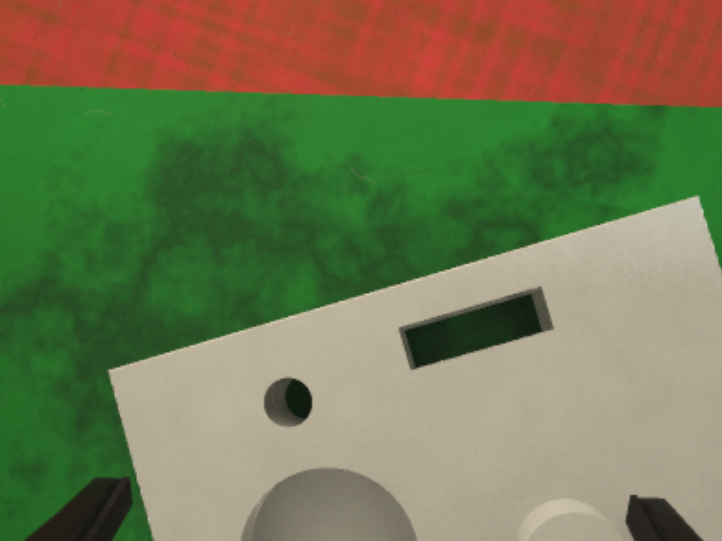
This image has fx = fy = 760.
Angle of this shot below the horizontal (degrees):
81
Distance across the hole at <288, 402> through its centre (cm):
1.3
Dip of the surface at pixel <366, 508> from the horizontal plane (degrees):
0
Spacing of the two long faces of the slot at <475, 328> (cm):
1.1
